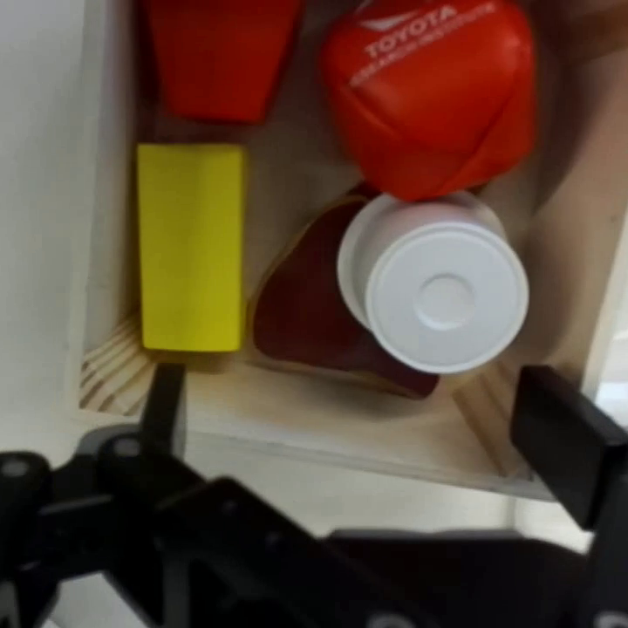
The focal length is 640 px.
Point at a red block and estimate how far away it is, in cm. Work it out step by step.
Position in the image: (223, 58)
Edge pixels: (153, 62), (286, 62)
Apparent span = 286 − 153 = 133 px
Actual span ≈ 3.4 cm
Depth = focal length × actual span / apparent span = 640 × 3.4 / 133 = 16.4 cm
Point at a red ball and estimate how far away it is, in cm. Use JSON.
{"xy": [433, 103], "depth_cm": 14.9}
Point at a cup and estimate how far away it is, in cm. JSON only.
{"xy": [447, 300], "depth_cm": 15.0}
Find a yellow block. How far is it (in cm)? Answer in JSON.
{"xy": [190, 249], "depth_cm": 17.8}
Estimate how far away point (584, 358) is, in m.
0.157
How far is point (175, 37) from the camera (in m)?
0.157
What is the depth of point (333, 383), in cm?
20.3
